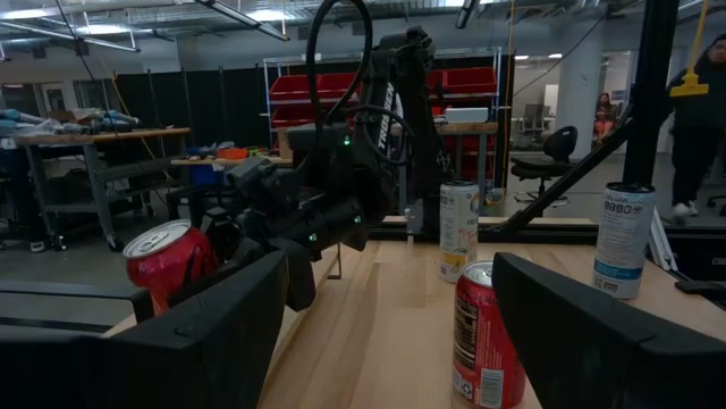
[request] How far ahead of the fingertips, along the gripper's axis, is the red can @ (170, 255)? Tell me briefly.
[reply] The red can @ (170, 255): 157 millimetres.
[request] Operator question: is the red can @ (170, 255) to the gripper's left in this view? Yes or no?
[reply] yes
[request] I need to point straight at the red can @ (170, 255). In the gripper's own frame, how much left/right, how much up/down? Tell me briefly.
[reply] Go 162 millimetres left and 76 millimetres down.
